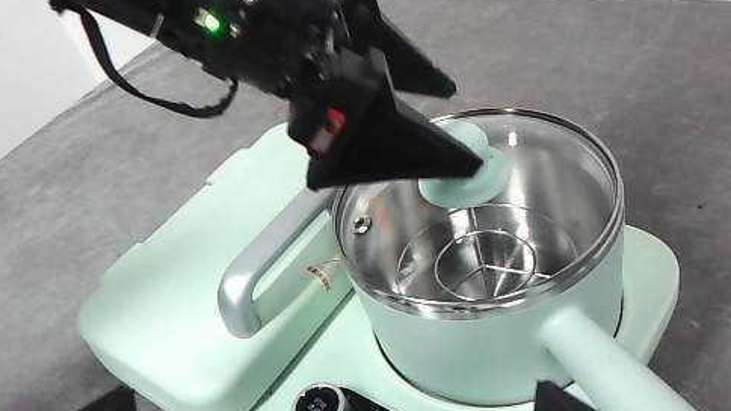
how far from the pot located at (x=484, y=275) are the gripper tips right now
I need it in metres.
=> 0.274 m
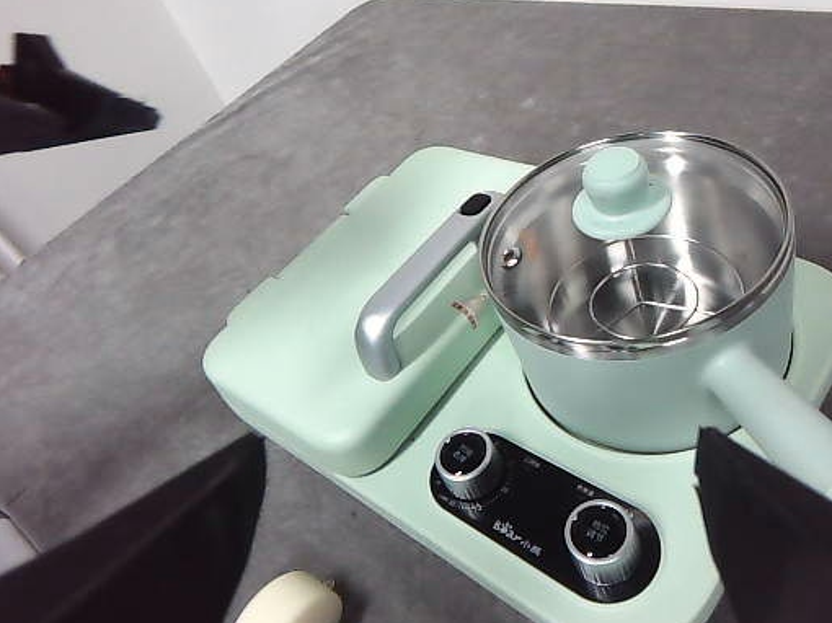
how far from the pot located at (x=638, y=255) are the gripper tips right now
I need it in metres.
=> 0.300 m
